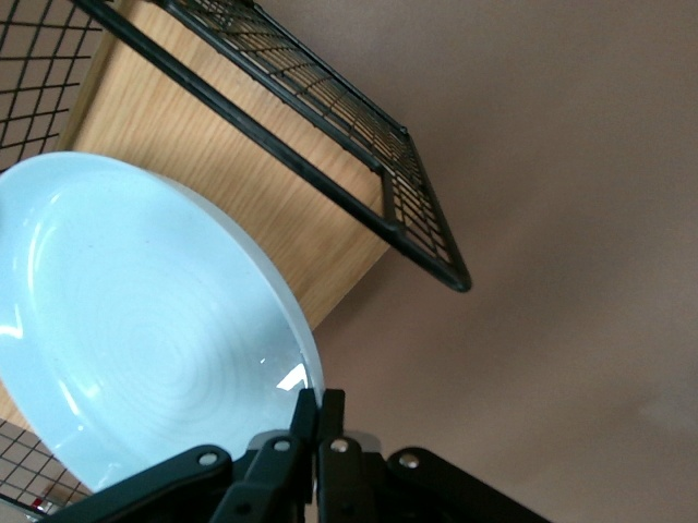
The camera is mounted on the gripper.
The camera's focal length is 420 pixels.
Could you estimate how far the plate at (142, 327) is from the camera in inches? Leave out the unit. 7.4
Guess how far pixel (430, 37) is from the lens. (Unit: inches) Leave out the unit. 12.1
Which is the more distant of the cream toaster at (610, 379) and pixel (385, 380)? cream toaster not visible
